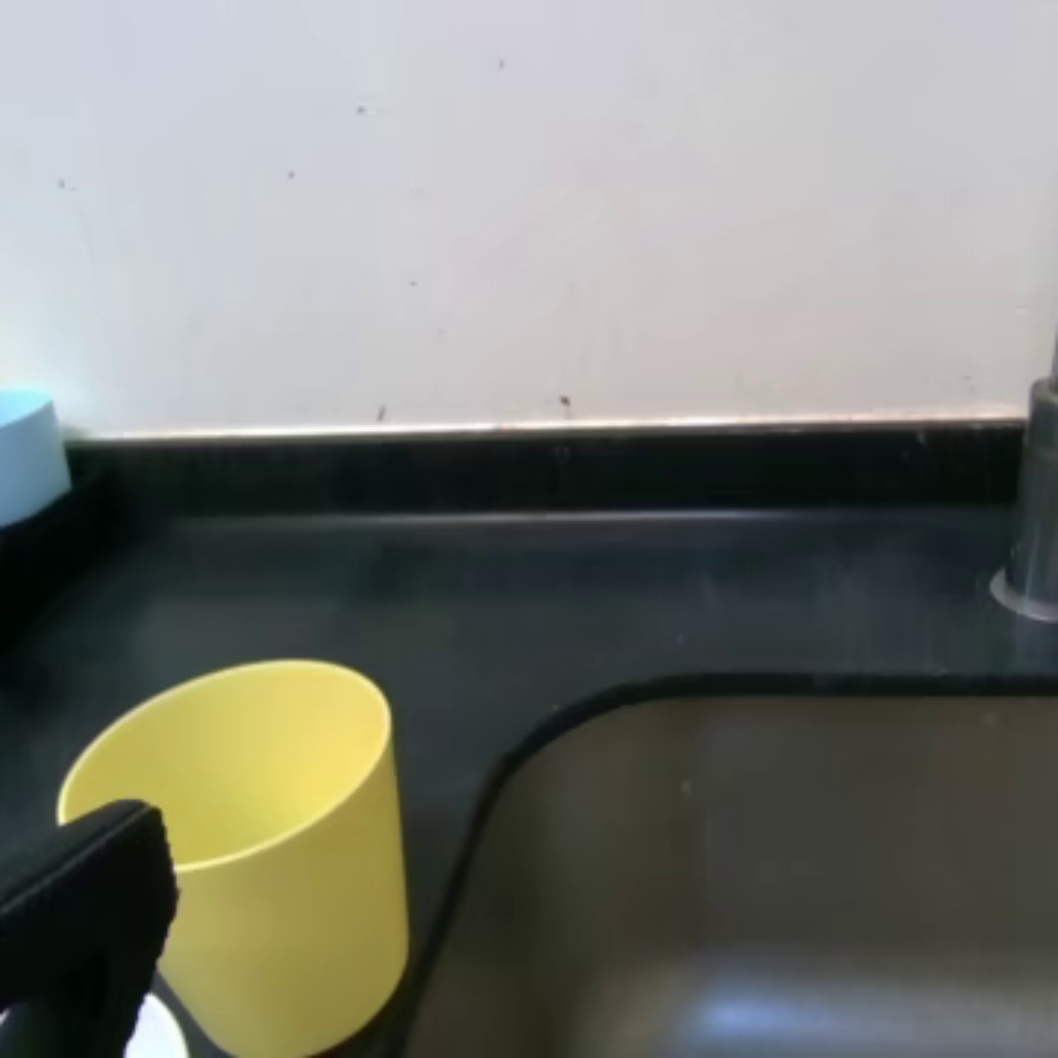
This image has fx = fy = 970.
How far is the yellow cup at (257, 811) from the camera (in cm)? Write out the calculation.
Real size ≈ 9.9 cm
Endpoints: (174, 689), (383, 997)
Size in the image = √((383 − 174)² + (997 − 689)²) = 372 px
Depth = focal length × real size ÷ size in the image = 970 × 9.9 ÷ 372 = 25.8 cm
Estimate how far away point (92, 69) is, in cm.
44.7
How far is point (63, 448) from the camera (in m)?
0.530
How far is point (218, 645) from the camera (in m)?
0.432
